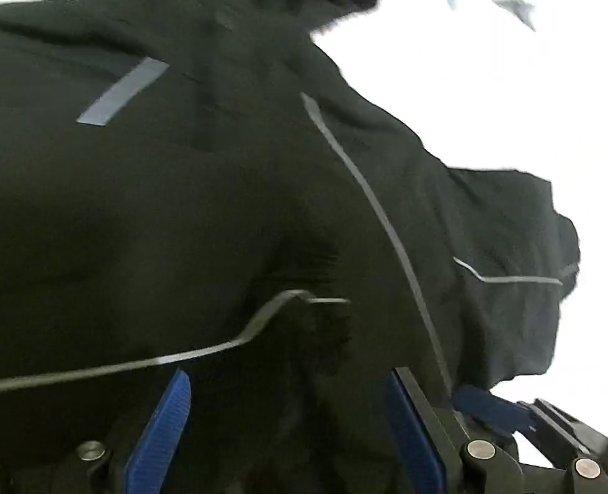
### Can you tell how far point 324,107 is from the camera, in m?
0.266 m.

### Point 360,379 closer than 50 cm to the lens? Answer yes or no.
Yes.

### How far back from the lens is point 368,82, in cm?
36.0 cm.

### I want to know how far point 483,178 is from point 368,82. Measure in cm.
15.5 cm.

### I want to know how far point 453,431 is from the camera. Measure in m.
0.080 m.

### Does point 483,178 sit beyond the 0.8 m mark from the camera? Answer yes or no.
No.

